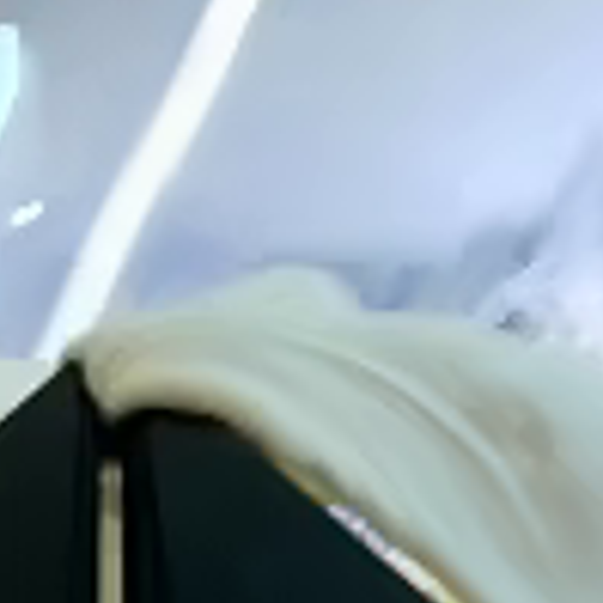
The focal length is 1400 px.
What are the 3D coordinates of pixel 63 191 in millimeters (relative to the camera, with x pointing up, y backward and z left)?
(70, -884, 151)

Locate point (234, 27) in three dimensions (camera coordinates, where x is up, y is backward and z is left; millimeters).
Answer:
(176, -897, 42)

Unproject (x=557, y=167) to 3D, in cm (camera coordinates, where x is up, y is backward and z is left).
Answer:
(6.7, -71.9, -12.5)

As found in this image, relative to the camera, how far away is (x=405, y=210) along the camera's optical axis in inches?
29.55

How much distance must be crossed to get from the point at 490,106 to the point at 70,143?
0.951 feet

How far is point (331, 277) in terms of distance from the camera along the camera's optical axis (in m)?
0.747

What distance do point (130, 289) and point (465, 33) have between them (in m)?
0.238

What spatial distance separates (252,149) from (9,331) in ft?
0.604

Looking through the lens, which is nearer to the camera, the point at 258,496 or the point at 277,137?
the point at 258,496

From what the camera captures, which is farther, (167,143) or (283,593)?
(167,143)

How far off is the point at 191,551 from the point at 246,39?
0.791m

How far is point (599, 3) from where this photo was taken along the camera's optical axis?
0.766m

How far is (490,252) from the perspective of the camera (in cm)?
71.1

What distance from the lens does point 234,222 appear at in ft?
2.628

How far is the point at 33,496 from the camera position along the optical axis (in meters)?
0.125

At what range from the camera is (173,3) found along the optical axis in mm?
943

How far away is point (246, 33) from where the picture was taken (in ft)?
2.917

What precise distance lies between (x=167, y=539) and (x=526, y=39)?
68.8 centimetres

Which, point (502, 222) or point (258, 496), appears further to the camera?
point (502, 222)

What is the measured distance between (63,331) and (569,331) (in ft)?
0.980

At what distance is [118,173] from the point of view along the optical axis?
871mm
